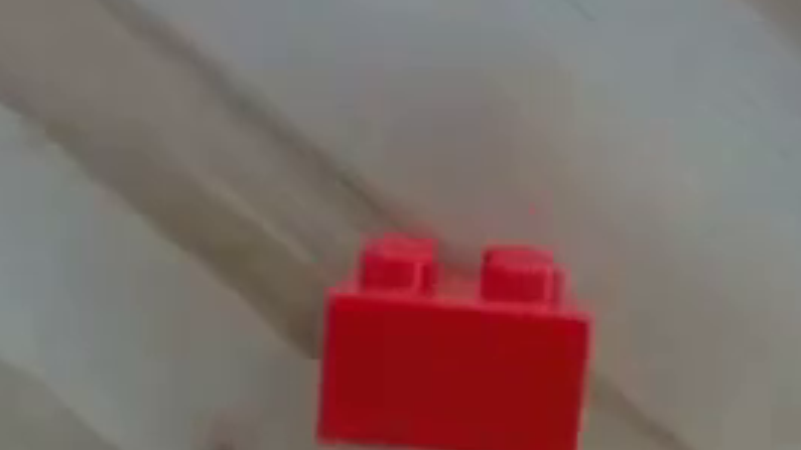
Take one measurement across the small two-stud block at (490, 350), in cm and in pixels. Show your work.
Actual size ≈ 3.2 cm
Opposite edges: (325, 335), (590, 360)
Size in the image = √((590 − 325)² + (360 − 335)²) = 266 px
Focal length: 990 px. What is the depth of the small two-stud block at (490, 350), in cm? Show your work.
Depth = focal length × actual size ÷ size in the image = 990 × 3.2 ÷ 266 = 11.9 cm
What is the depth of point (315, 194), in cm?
14.6
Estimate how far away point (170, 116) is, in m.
0.14
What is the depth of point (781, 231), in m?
0.14
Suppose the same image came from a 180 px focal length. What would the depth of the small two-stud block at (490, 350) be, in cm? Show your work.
Depth = focal length × actual size ÷ size in the image = 180 × 3.2 ÷ 266 = 2.2 cm
